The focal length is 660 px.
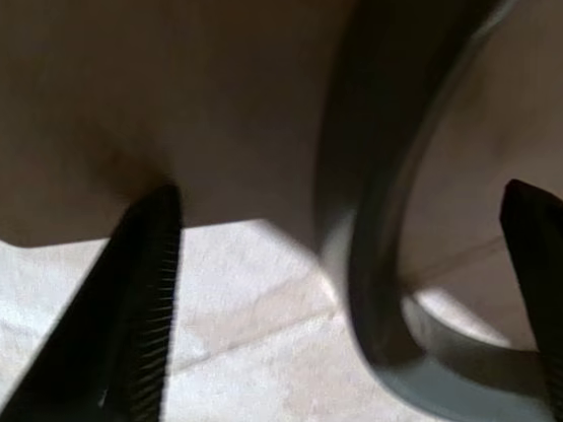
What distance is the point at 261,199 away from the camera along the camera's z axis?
0.132 m

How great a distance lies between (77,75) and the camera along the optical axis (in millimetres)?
103

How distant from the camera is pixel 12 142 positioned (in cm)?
11.1

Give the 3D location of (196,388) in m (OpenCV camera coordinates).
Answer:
(-0.025, 0.052, 0.192)

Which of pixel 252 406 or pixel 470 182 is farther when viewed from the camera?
pixel 252 406

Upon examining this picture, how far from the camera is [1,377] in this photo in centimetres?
17.0

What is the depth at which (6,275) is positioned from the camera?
0.138 meters

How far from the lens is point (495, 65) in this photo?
4.62 inches

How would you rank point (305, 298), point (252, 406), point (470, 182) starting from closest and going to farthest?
point (470, 182)
point (305, 298)
point (252, 406)

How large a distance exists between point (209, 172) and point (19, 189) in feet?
0.112

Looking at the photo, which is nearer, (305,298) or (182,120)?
(182,120)

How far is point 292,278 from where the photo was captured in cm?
15.6

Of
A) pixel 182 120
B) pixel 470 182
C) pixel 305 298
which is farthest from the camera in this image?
pixel 305 298

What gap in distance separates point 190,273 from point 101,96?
0.052 metres

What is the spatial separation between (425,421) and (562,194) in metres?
0.129

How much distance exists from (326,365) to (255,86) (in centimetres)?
10.8

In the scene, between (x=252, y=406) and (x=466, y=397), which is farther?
(x=252, y=406)

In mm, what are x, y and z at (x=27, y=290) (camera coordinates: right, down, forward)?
(-55, 17, 143)

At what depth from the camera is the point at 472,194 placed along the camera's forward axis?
140mm

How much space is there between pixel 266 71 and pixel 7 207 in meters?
0.055

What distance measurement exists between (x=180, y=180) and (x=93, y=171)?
0.016 metres

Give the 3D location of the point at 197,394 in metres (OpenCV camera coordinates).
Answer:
(-0.025, 0.055, 0.194)

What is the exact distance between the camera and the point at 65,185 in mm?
121
